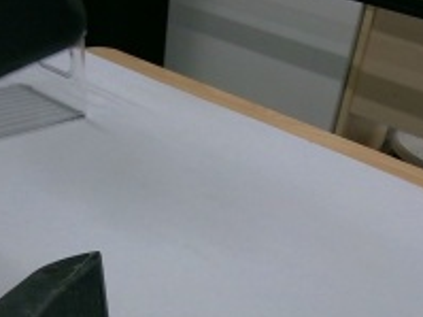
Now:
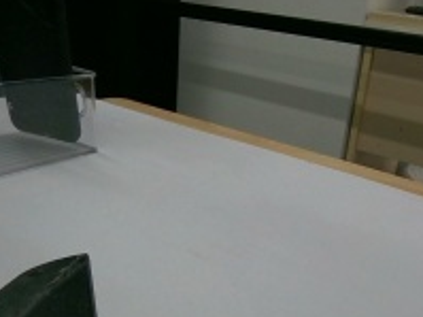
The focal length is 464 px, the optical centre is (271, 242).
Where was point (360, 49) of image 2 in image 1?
[362, 7]
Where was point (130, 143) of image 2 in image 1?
[121, 107]
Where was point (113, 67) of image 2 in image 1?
[100, 7]
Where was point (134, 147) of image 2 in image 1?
[125, 113]
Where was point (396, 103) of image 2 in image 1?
[393, 67]
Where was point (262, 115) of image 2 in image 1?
[254, 68]
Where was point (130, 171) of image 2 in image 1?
[121, 142]
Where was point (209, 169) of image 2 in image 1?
[205, 144]
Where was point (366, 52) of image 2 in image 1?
[368, 10]
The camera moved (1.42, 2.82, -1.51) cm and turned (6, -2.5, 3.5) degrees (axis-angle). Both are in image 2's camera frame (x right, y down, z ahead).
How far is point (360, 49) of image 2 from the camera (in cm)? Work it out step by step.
In image 1: (362, 7)
Lens distortion: small
Without the rotation = (362, 7) rotated by (-6, 2.5, -3.5) degrees = (366, 58)
Disparity in y = 58 − 49 = 9 px, too small to triangulate
Depth ≈ 141.1 cm
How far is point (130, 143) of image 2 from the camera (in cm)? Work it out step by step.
In image 1: (121, 107)
Lens distortion: small
Without the rotation = (121, 107) rotated by (-6, 2.5, -3.5) degrees = (140, 168)
Disparity in y = 168 − 143 = 25 px
Pixels from centre = 168 − 242 = -74 px
Depth = (focal length × move down − pixels from centre × move ahead) ÷ disparity = (464 × 2.82 − (-74) × (-1.51)) ÷ 25 = (1308.48 − 111.74) ÷ 25 = 1196.74 ÷ 25 = 47.9 cm
